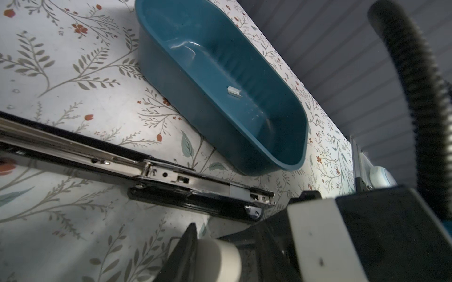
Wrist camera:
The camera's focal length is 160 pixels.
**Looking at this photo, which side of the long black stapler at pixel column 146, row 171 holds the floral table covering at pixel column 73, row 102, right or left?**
left

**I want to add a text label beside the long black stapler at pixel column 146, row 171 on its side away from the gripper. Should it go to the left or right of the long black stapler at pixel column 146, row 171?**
left

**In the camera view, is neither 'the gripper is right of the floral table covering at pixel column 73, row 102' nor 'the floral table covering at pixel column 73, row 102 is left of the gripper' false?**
yes

